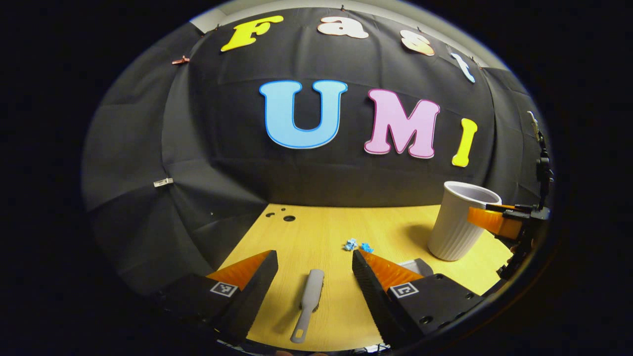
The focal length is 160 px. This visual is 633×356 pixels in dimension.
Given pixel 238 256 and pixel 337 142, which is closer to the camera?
pixel 238 256

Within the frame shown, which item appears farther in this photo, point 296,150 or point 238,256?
point 296,150

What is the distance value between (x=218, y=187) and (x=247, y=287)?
2.003ft

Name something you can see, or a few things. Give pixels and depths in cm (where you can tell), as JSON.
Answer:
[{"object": "small grey broom", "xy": [307, 304]}, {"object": "wooden desk", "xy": [316, 232], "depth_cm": 53.5}]

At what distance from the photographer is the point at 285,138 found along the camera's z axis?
52.2 cm

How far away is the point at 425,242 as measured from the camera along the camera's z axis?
43.6cm

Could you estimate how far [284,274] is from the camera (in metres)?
0.35

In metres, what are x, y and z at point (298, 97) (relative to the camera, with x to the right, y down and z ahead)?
(-0.059, -0.321, 0.465)

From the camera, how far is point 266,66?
0.41 metres

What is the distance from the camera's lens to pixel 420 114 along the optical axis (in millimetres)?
465

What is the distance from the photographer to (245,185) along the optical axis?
1.972 feet

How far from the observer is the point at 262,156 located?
553 millimetres

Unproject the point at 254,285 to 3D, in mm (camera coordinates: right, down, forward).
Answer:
(-43, 84, 82)

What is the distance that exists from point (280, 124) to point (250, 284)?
1.717ft

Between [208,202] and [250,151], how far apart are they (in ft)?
1.00

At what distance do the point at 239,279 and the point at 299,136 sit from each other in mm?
504

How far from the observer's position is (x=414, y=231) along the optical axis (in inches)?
20.12
